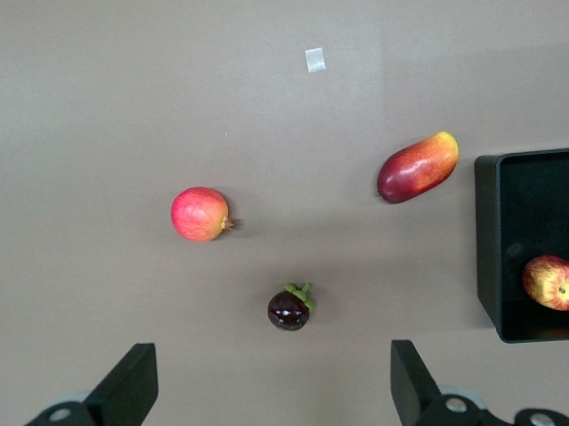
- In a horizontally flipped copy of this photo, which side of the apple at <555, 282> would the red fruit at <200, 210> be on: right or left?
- right
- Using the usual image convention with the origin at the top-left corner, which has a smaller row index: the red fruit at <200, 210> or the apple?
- the red fruit
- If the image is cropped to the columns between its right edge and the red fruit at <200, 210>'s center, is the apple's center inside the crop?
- yes
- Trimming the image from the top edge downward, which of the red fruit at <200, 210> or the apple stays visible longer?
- the apple
